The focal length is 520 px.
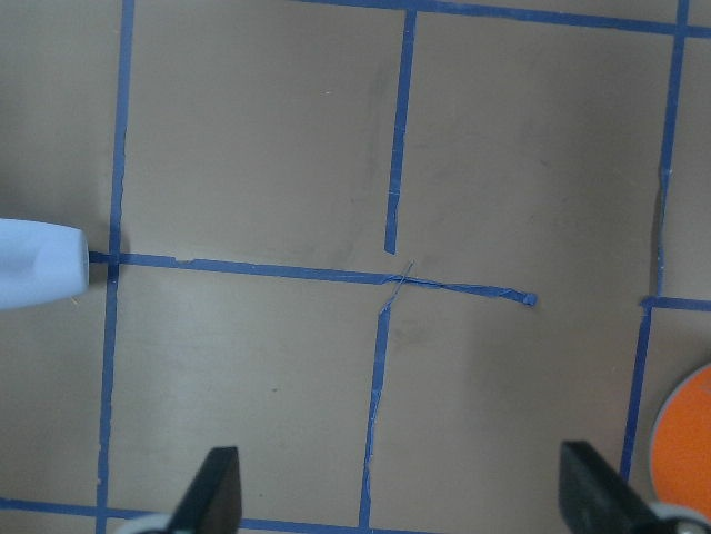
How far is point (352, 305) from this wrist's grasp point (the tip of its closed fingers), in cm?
30.4

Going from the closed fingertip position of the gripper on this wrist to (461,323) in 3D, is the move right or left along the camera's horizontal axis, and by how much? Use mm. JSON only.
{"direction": "right", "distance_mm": 82}

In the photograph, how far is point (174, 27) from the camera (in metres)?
0.441

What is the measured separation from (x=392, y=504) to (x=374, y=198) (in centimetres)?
28.2

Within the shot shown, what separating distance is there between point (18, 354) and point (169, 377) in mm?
138

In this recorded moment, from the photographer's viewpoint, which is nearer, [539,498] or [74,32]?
[74,32]

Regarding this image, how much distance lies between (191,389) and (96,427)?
95 millimetres

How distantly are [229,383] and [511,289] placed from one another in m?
0.268

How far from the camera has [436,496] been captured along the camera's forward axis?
0.477 m

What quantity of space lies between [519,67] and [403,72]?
100 mm

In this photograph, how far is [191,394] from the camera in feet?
1.535

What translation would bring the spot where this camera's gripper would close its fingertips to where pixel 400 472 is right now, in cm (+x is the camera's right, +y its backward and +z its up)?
(2.8, -31.5, -12.9)

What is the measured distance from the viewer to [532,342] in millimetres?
466

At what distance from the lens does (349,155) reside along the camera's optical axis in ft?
1.482

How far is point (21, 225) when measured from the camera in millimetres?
405

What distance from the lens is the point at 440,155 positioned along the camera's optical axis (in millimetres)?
452

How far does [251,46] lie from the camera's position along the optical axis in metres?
0.443

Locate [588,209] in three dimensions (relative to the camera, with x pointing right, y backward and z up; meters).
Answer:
(0.205, -0.457, 0.053)

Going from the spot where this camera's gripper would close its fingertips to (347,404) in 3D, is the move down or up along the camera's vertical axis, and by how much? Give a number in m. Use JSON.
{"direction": "down", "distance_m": 0.065}

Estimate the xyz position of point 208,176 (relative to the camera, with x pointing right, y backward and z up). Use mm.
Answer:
(-130, -452, 81)

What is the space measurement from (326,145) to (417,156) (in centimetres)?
8.0

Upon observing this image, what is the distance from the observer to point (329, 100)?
44.8cm

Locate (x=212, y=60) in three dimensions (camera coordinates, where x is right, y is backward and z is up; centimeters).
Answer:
(-12.4, -44.4, 18.0)
